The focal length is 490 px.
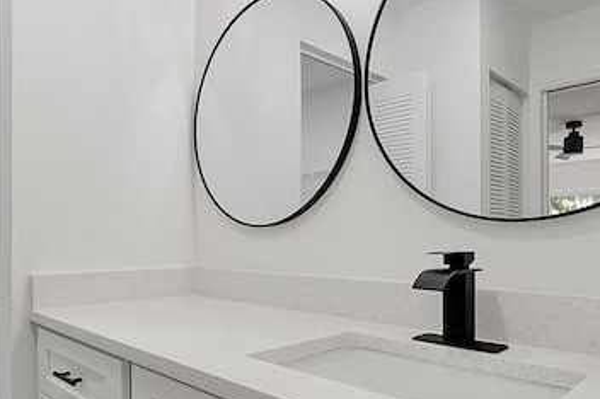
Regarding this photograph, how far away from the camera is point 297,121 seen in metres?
1.52

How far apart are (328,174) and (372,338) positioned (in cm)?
50

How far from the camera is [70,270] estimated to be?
1446 mm

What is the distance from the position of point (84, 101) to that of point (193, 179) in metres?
0.47

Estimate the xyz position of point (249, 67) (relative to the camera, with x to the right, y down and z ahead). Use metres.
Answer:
(-0.17, -0.43, 1.67)

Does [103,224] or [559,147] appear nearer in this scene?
[559,147]

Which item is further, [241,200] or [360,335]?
[241,200]

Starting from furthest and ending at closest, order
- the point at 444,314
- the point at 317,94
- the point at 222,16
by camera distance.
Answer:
the point at 222,16
the point at 317,94
the point at 444,314

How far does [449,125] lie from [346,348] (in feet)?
1.88

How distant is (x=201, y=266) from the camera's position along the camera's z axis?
69.3 inches

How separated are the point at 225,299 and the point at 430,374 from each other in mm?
822

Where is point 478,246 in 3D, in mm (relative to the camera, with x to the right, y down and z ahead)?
(393, 110, 1125)

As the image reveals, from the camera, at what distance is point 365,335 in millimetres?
1113

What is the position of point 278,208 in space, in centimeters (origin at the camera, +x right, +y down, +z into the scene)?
(-7, 3, 153)

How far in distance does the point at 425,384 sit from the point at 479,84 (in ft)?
2.20

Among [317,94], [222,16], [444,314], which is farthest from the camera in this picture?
[222,16]

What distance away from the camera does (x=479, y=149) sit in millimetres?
1149

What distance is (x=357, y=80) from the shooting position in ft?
4.50

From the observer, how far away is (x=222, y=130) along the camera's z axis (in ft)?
5.67

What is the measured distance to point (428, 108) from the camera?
1.24 meters

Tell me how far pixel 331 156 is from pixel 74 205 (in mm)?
810

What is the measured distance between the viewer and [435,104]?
1.23m

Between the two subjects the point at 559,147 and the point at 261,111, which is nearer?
the point at 559,147
